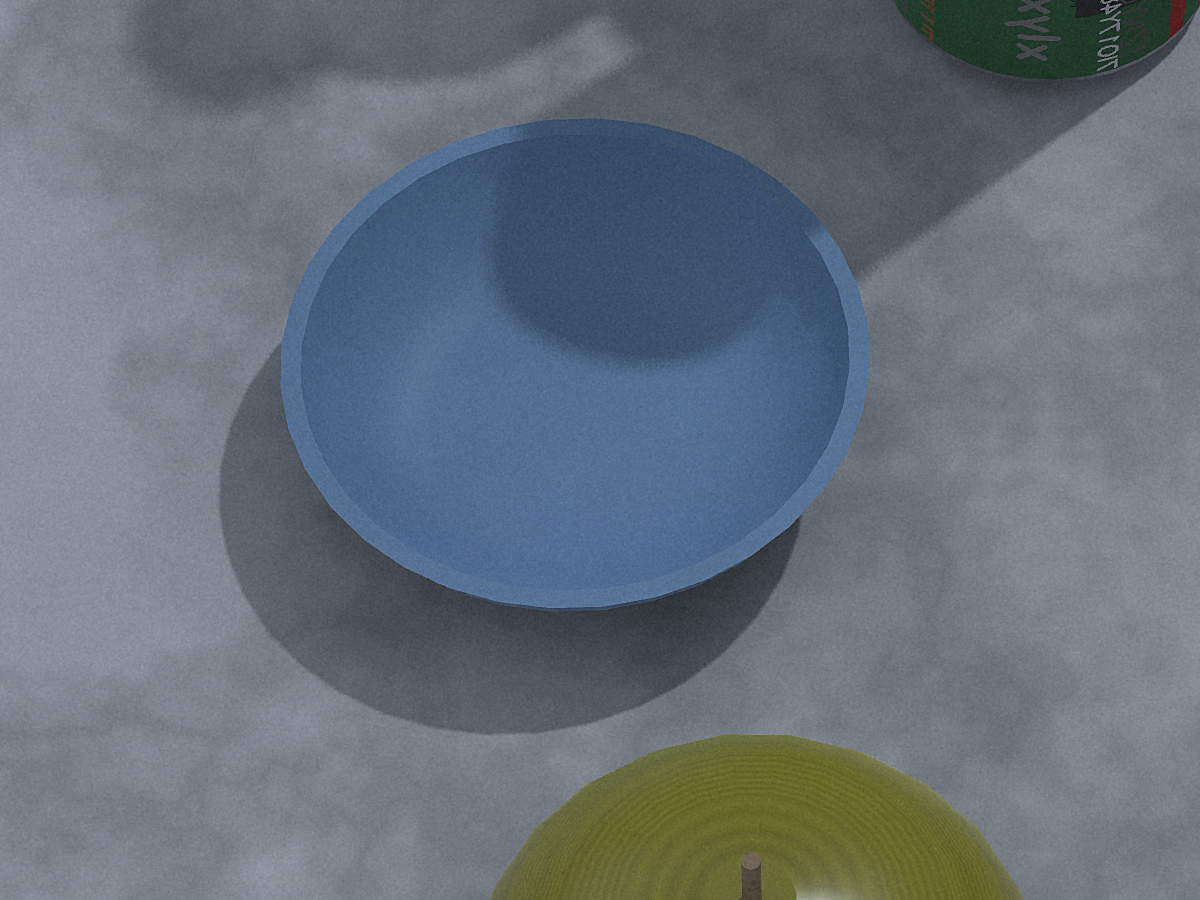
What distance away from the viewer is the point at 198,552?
32.45 inches

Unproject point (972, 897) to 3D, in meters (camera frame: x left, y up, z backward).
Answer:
(-0.048, -0.058, -0.717)

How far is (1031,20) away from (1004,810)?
0.13 meters

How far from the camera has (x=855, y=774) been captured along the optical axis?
2.378 feet

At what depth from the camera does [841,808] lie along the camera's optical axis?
717 millimetres

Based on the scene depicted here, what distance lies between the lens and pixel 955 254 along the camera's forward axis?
84.8 centimetres

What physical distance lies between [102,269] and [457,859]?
11.8cm

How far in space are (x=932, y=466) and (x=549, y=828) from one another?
0.12m

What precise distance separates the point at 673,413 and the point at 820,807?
126 millimetres

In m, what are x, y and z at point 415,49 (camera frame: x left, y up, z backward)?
(0.029, 0.063, -0.874)

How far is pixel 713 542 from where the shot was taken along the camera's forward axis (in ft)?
2.66

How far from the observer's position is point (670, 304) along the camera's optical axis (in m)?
0.84

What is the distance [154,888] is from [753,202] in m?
0.14

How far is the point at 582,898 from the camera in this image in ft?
2.34

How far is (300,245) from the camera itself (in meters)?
0.85

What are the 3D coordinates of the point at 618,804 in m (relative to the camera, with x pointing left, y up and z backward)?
(-0.002, -0.046, -0.722)

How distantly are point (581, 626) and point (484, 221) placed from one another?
6.8 centimetres

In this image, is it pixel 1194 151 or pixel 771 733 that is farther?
pixel 1194 151

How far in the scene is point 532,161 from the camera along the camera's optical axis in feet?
2.76

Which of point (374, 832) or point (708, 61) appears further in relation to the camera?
point (708, 61)
